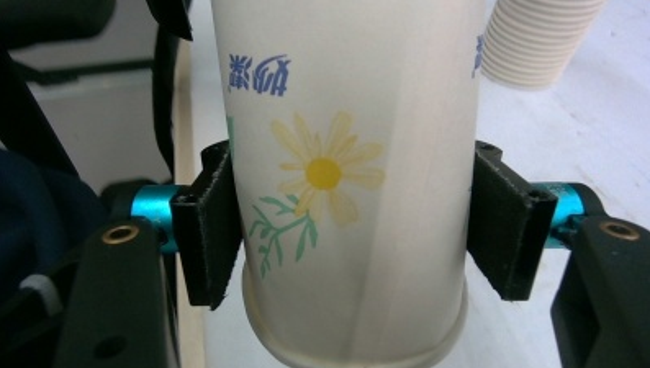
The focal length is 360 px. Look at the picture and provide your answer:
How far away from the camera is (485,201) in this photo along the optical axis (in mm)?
93

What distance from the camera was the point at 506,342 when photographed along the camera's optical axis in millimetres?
180

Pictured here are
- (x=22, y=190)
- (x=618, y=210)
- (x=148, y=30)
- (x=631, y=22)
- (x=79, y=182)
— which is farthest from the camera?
(x=148, y=30)

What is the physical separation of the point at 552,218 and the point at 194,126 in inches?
10.12

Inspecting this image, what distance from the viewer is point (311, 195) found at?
0.076 meters

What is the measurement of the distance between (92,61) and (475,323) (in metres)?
1.527

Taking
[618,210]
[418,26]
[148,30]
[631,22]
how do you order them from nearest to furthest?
[418,26] → [618,210] → [631,22] → [148,30]

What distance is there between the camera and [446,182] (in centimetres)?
7.8

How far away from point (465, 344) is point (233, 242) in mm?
144

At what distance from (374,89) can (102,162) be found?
1190 millimetres

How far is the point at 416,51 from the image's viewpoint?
66mm

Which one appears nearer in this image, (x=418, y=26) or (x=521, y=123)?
(x=418, y=26)

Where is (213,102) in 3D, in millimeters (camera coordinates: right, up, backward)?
(-93, 68, -294)

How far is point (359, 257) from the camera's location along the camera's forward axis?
0.078m

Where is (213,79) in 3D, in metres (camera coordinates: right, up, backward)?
(-0.099, 0.093, -0.313)

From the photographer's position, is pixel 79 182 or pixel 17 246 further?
pixel 79 182

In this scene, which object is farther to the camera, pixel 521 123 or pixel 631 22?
pixel 631 22

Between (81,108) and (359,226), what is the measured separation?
140.5 centimetres

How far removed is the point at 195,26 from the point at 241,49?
346 mm

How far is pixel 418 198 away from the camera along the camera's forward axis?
7.6 cm

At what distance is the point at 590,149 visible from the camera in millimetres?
260

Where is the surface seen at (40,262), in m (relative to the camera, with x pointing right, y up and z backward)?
(-0.191, -0.053, -0.234)

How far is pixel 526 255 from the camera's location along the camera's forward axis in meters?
0.080
